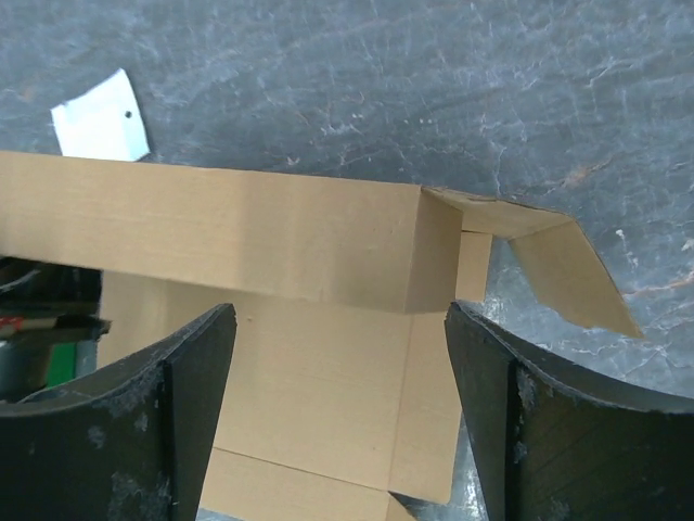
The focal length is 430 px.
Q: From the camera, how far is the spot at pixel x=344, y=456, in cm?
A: 38.7 cm
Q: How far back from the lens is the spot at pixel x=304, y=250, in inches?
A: 8.0 in
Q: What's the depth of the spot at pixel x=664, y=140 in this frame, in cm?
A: 32.5 cm
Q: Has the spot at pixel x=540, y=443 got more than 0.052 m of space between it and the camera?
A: yes
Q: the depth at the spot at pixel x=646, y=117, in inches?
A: 12.9 in
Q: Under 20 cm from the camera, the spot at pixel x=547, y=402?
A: yes
